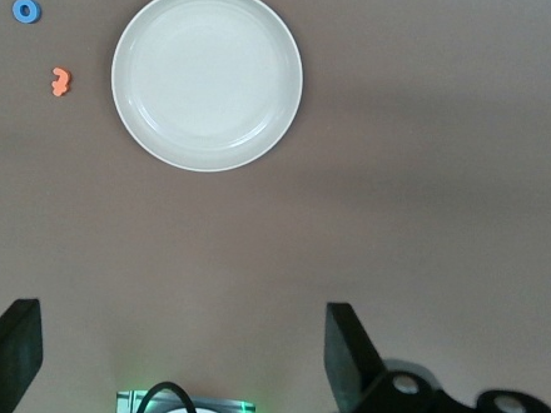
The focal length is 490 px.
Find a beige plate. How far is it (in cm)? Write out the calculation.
Location: (208, 79)
Endpoints: (112, 78), (302, 78)
Size in pixels = 302 - 112 = 190 px
Real size ~ 19.8 cm
Distance = focal length * real size / size in pixels = 490 * 19.8 / 190 = 51.1 cm
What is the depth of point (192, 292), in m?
0.621
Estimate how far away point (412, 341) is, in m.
0.643
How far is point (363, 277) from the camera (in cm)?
61.1
